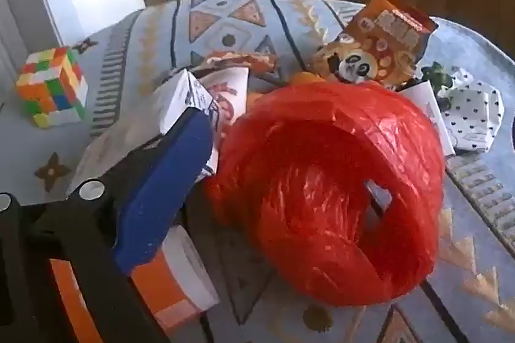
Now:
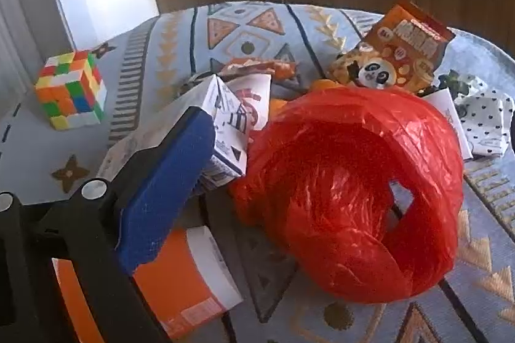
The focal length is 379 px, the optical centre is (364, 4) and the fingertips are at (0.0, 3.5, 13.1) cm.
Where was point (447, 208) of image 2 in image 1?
[425, 209]
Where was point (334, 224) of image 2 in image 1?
[307, 226]
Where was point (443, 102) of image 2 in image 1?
[423, 96]
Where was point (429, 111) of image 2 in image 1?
[406, 107]
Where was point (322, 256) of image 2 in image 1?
[296, 258]
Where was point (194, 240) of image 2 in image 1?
[169, 241]
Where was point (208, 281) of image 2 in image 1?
[181, 283]
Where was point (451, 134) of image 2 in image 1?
[430, 130]
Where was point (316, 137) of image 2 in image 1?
[287, 135]
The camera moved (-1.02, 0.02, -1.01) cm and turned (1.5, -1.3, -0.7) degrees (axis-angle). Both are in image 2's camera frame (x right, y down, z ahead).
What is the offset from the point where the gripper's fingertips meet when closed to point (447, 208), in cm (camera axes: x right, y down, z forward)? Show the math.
Match in image 1: (425, 209)
Lens distortion: too large to triangulate
Depth by eye: about 17.3 cm
Right of the camera: about 4.3 cm
Down from the camera: about 10.6 cm
Offset = (right, down, depth) - fingertips = (4.3, 10.6, 17.3) - (0.0, 3.5, 13.1) = (4.3, 7.1, 4.2) cm
Between the fingers? no
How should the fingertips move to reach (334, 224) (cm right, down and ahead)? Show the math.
Match in image 1: (307, 226)
Lens distortion: too large to triangulate
Depth by eye: about 16.4 cm
Right of the camera: about -1.5 cm
Down from the camera: about 10.9 cm
Offset = (right, down, depth) - fingertips = (-1.5, 10.9, 16.4) - (0.0, 3.5, 13.1) = (-1.5, 7.4, 3.3) cm
Between the fingers? no
